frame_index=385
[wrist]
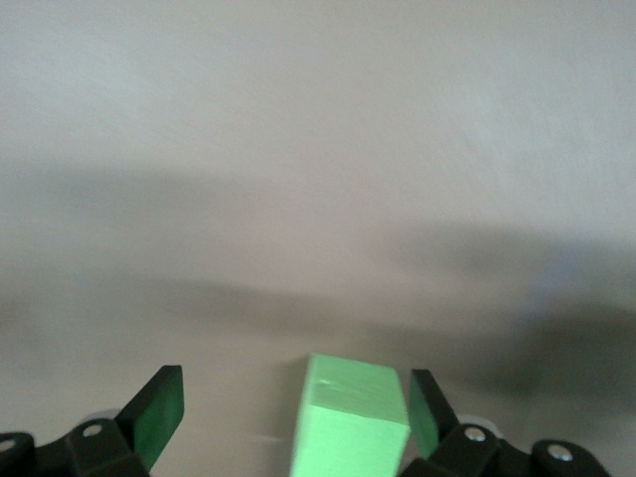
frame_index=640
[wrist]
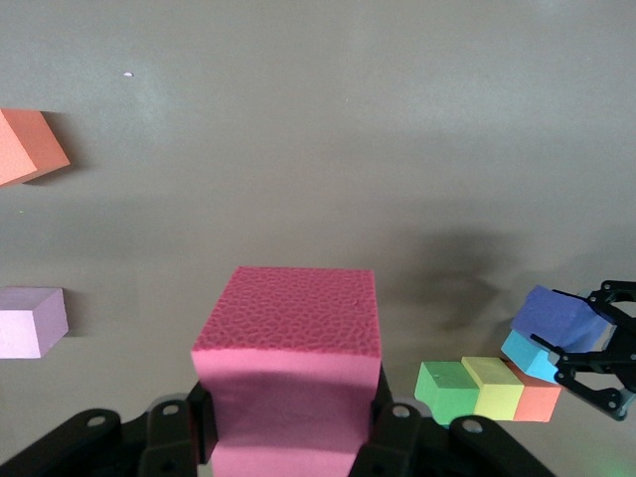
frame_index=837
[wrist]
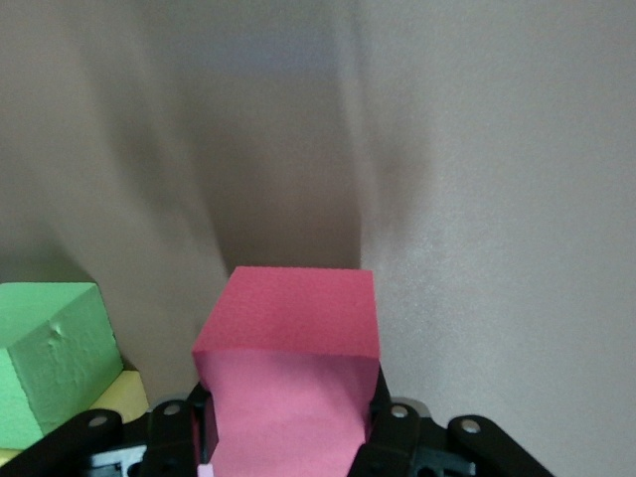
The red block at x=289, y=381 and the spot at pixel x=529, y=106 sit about 142 mm from each other.
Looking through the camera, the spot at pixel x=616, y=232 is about 172 mm away.
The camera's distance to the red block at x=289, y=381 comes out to 121 mm.
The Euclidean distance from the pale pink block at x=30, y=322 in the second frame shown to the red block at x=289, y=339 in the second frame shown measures 421 mm.
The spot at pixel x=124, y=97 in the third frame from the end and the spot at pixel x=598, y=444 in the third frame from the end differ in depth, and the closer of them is the spot at pixel x=124, y=97 in the third frame from the end.
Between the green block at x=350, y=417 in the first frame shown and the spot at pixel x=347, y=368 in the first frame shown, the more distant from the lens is the spot at pixel x=347, y=368 in the first frame shown.
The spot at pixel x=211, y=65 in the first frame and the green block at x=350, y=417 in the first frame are 231 mm apart.
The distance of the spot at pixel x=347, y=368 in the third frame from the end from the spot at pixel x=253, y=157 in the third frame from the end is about 157 mm.
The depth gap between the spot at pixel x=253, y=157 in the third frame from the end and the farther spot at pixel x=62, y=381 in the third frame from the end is 41 mm.
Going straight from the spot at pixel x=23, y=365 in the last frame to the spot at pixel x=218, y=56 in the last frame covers 161 mm.
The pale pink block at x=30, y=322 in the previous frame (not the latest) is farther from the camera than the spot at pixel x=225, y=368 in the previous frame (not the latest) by 287 mm.
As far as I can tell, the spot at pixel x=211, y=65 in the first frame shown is 240 mm from the camera.
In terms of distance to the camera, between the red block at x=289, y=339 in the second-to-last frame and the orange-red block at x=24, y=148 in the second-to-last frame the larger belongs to the orange-red block.
